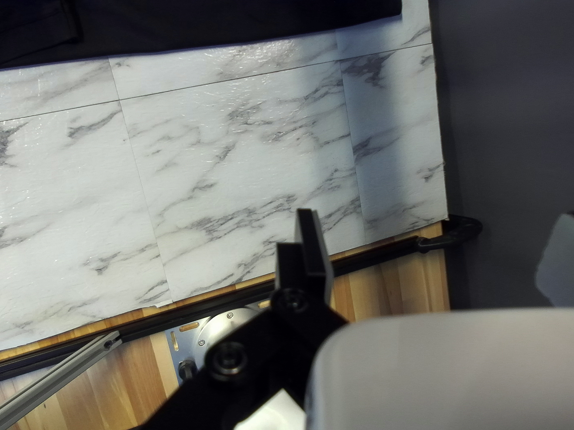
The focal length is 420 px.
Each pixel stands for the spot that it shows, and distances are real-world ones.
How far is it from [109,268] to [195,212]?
5.26 inches

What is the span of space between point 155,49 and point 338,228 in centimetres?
35.4

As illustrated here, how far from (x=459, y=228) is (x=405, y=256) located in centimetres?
9.5

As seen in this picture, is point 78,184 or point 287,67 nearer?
point 78,184

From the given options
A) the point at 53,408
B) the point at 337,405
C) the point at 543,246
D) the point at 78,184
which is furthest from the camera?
the point at 543,246

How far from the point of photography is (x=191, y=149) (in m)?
0.55

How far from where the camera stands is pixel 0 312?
494 millimetres

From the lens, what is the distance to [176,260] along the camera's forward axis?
22.12 inches

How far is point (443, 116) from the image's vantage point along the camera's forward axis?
2.216 feet

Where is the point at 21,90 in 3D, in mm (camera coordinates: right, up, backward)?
(-307, 145, -465)

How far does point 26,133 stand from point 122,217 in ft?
0.49

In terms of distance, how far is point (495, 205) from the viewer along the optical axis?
0.67 m

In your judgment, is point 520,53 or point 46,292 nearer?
point 46,292

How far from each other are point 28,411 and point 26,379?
0.374 feet

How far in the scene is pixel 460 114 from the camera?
67.2cm

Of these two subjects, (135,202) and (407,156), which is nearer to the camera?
(135,202)

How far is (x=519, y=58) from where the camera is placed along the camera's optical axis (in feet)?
1.87

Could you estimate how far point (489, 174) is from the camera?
662 mm

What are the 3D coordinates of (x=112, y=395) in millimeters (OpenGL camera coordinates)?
(-243, -252, -567)

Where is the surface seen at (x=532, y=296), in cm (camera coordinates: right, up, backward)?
(36.4, -12.1, -65.3)

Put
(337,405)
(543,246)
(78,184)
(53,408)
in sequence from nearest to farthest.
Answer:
(337,405) → (78,184) → (53,408) → (543,246)

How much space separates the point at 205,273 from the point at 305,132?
243 millimetres

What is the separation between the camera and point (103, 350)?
1.680 feet
